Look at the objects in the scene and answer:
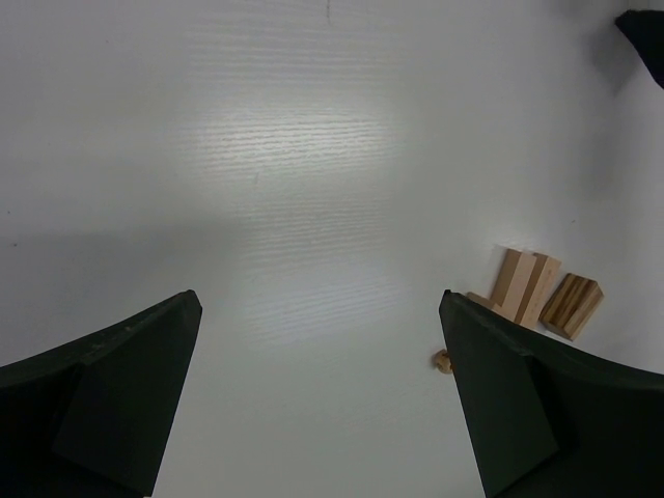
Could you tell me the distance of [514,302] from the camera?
37.0 cm

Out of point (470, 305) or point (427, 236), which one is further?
point (427, 236)

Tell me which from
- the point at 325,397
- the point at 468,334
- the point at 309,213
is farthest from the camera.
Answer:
the point at 325,397

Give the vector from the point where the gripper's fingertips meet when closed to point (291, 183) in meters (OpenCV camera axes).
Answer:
(-0.022, -0.060, 0.107)

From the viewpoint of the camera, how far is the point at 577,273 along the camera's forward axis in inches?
16.96

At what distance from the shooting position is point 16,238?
197 millimetres

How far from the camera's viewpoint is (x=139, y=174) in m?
0.215

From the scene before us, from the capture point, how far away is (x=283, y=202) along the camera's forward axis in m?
0.257

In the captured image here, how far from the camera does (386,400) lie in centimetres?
34.3

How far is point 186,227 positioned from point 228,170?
41 millimetres

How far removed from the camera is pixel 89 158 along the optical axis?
0.666 feet

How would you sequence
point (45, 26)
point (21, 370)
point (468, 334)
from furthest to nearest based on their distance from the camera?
point (45, 26), point (468, 334), point (21, 370)

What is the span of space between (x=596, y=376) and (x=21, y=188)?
237 mm

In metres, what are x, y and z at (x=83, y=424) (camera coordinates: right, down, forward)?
(-0.052, 0.036, 0.082)

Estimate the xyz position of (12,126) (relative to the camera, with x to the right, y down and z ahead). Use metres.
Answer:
(-0.149, -0.057, 0.186)

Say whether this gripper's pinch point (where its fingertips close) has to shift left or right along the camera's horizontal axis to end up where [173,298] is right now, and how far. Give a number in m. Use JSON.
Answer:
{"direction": "left", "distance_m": 0.047}

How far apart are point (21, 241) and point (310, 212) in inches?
6.15

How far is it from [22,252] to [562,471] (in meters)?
0.237

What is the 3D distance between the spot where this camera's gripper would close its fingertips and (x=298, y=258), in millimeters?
124

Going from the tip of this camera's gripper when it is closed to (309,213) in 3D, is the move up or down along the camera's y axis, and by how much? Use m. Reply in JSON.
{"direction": "up", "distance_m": 0.042}

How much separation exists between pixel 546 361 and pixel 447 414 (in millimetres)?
341

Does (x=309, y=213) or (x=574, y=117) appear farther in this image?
(x=574, y=117)

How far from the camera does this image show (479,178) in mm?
330

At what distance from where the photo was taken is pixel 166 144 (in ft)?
0.715

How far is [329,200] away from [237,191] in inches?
2.44

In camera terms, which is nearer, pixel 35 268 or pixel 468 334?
pixel 468 334

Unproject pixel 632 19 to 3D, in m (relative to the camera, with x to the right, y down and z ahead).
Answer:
(0.262, -0.204, 0.357)
